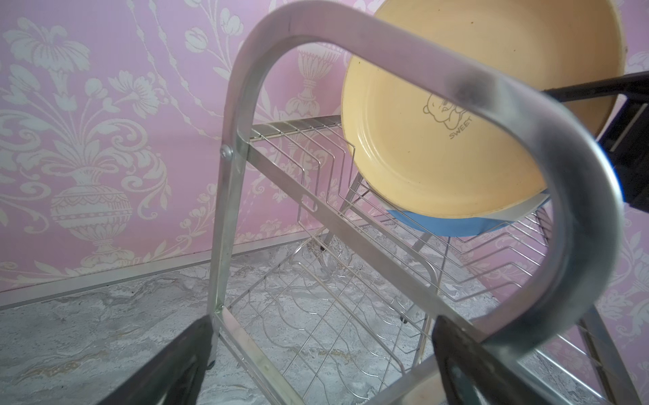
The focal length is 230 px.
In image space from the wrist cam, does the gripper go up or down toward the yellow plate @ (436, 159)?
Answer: up
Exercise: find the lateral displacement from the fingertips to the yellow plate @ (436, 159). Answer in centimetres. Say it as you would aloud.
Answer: right by twelve centimetres
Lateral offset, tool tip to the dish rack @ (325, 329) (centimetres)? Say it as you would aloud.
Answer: right by one centimetre
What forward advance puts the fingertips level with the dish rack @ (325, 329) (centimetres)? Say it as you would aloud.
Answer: twenty-one centimetres
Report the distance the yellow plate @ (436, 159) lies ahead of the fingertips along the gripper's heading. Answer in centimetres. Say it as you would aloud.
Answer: fifteen centimetres
